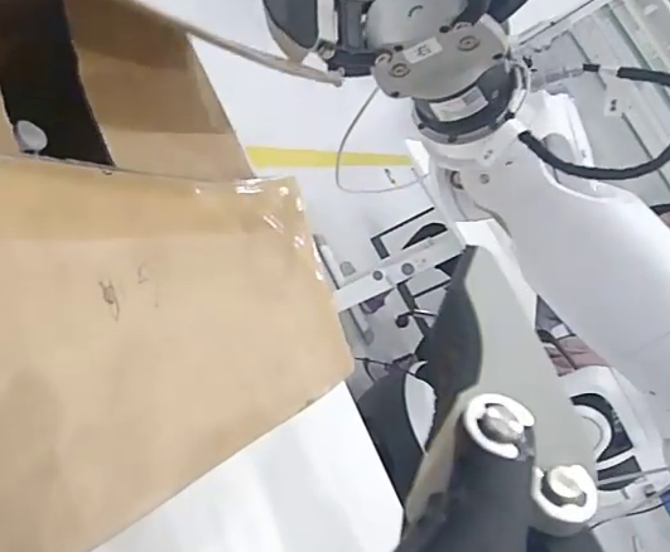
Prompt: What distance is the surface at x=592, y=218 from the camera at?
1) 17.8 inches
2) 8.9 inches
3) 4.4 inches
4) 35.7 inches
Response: 1) 17.8 inches

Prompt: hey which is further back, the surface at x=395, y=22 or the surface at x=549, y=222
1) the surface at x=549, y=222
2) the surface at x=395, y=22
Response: 1) the surface at x=549, y=222

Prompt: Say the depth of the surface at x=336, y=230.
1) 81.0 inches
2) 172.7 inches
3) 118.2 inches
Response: 3) 118.2 inches

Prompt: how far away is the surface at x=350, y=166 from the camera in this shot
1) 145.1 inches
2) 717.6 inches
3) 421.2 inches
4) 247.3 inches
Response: 1) 145.1 inches

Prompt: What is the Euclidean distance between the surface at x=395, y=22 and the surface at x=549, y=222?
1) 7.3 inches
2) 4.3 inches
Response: 1) 7.3 inches

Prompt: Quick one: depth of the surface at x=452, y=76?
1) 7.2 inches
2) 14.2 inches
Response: 2) 14.2 inches

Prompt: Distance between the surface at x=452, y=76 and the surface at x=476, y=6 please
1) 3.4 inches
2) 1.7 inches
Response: 2) 1.7 inches

